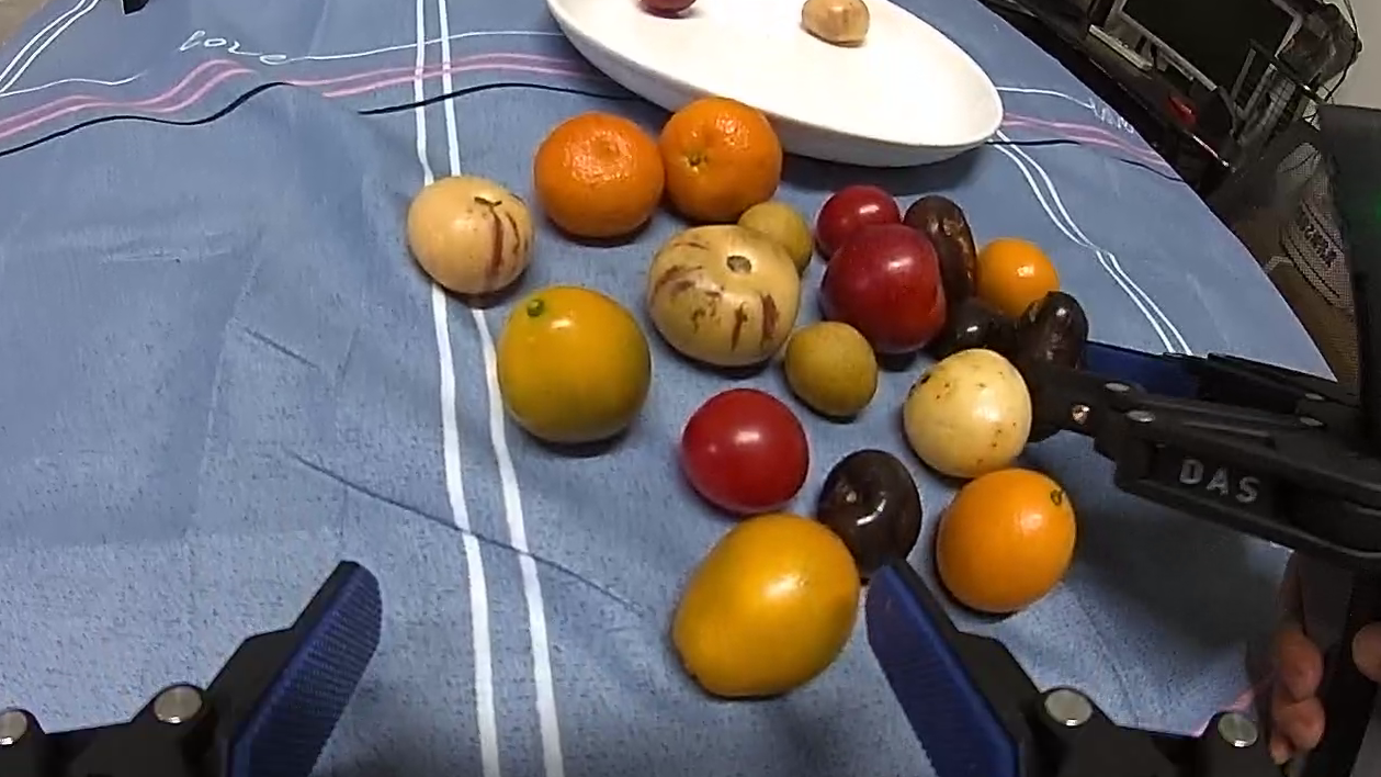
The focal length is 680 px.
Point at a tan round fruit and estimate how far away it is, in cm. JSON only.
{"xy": [471, 232], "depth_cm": 18.5}
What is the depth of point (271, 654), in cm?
8.0
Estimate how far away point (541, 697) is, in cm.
13.5
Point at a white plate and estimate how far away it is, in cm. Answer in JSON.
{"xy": [904, 98], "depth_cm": 34.1}
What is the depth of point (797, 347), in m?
0.19
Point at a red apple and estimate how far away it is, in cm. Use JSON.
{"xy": [880, 281], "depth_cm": 19.1}
